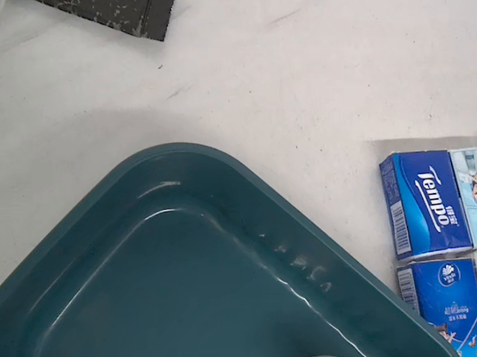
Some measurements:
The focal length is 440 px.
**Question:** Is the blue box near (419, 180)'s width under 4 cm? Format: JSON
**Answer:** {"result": false}

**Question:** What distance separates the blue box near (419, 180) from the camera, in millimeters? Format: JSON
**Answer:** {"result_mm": 320}

